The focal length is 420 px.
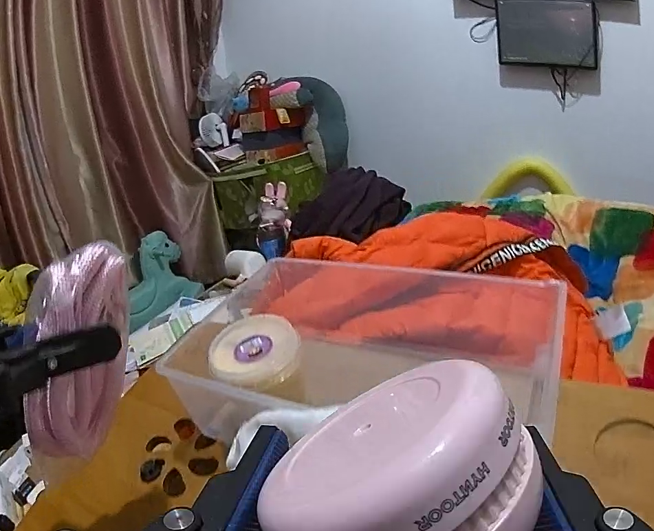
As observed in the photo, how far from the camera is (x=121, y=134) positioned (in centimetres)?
176.7

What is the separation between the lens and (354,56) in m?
1.843

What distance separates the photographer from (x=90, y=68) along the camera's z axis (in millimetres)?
1569

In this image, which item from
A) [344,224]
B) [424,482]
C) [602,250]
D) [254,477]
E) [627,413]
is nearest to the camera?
[424,482]

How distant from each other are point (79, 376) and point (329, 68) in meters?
2.032

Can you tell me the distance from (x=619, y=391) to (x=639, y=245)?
0.626 m

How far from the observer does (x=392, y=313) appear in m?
0.349

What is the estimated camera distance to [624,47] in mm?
1180

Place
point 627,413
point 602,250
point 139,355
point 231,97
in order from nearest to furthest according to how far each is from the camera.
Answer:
1. point 627,413
2. point 602,250
3. point 139,355
4. point 231,97

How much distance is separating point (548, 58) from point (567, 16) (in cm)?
19.9

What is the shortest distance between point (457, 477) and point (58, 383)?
187 mm

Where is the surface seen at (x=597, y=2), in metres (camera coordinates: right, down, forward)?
(0.962, -1.081, 1.163)

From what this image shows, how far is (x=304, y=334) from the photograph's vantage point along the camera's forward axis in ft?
1.319

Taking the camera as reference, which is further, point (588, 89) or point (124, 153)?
point (124, 153)

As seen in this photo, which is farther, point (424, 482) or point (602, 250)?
point (602, 250)

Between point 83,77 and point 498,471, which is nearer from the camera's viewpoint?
point 498,471

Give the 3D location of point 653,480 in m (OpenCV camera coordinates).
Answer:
(0.210, 0.135, 0.189)

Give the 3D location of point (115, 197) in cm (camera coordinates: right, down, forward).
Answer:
(-99.7, -34.3, 180.8)

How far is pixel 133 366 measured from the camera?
2.891 ft

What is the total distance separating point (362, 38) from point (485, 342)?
1852mm

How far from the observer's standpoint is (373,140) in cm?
197.7

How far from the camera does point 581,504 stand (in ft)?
0.208

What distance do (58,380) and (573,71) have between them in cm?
179.6
